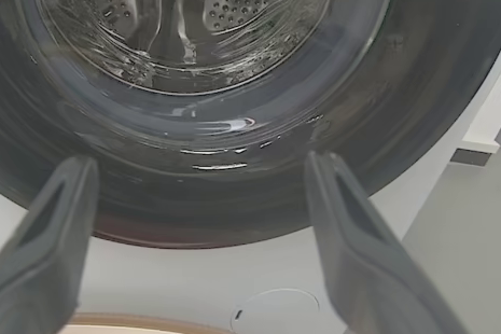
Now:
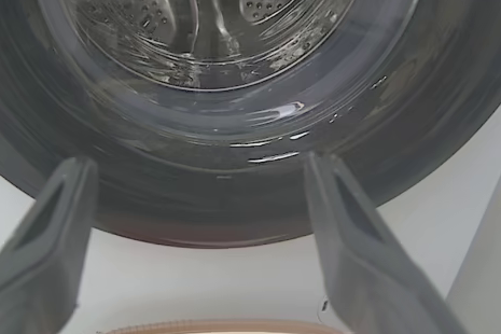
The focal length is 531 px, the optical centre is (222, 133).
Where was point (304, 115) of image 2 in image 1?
[252, 132]
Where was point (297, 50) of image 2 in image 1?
[254, 67]
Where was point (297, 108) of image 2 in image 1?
[248, 124]
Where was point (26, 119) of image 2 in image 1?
out of view
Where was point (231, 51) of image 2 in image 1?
[188, 57]
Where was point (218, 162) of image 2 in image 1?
[160, 164]
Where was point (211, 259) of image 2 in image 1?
[138, 256]
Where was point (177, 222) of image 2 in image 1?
[111, 216]
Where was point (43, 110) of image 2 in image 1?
out of view
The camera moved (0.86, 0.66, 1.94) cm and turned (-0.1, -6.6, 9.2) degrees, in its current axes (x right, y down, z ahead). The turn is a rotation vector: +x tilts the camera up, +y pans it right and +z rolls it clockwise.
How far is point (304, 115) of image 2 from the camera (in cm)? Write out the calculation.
Same point in image 1: (252, 132)
Lens distortion: small
Corrected for the turn = (252, 132) rotated by (0.1, 6.6, -9.2) degrees = (313, 121)
Disparity in x = 313 - 304 = 9 px, too small to triangulate
Estimated depth: about 48.8 cm
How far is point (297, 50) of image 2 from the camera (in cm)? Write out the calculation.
Same point in image 1: (254, 67)
Lens distortion: small
Corrected for the turn = (254, 67) rotated by (0.1, 6.6, -9.2) degrees = (305, 56)
Disparity in x = 305 - 297 = 8 px, too small to triangulate
Estimated depth: about 49.0 cm
